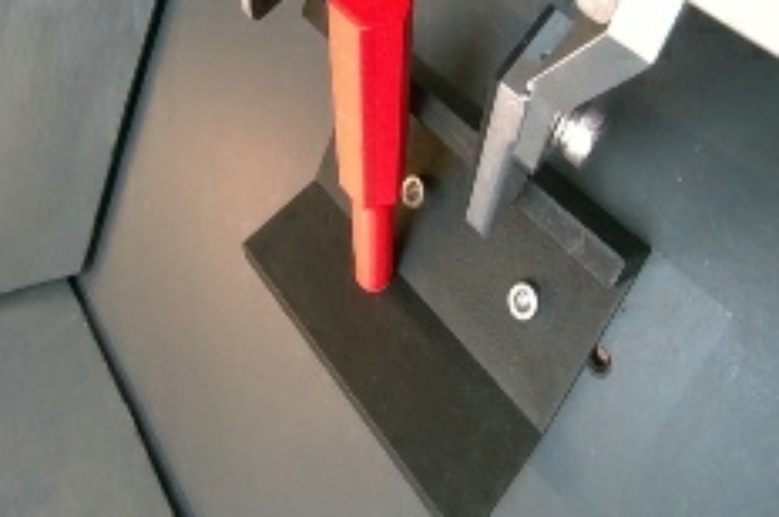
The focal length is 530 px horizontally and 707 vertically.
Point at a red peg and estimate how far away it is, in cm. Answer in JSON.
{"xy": [371, 1], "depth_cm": 12.9}
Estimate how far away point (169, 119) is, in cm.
31.3
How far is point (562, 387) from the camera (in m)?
0.172
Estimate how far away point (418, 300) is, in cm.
20.3
